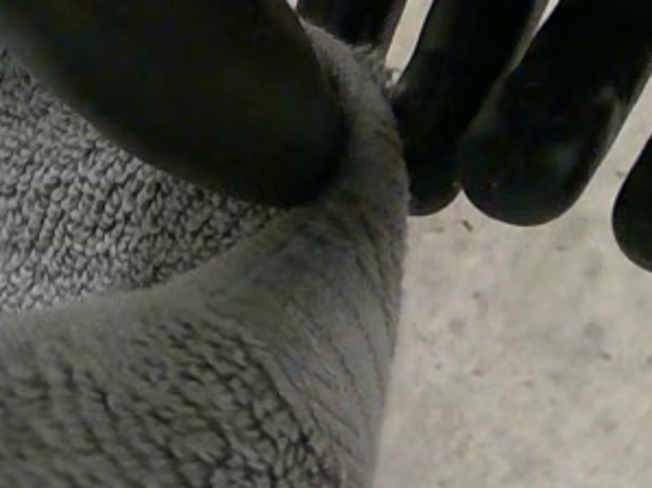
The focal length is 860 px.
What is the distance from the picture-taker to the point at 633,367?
0.609 metres

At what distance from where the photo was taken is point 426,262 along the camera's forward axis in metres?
0.678

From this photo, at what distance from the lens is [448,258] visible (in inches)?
26.44

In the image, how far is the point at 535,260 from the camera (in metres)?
0.647

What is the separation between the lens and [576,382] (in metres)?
0.622

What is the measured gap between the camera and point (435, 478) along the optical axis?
650mm

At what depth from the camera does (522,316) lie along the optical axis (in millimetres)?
644

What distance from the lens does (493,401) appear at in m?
0.642

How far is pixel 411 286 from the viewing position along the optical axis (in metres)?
0.679
